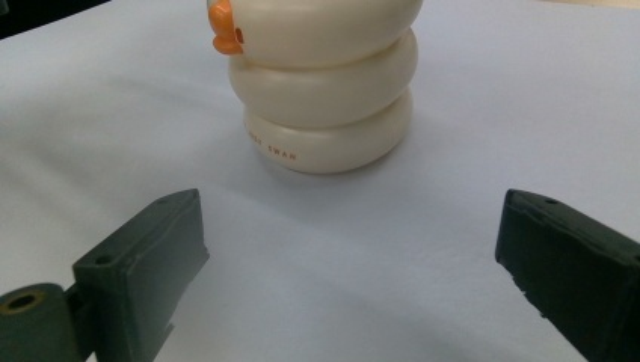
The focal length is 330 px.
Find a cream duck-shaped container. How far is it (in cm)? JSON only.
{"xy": [323, 53], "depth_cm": 13.2}
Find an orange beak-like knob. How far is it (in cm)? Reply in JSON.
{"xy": [227, 41], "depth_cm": 13.7}
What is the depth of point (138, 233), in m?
0.069
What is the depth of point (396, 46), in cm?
14.9
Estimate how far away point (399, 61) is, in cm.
15.2
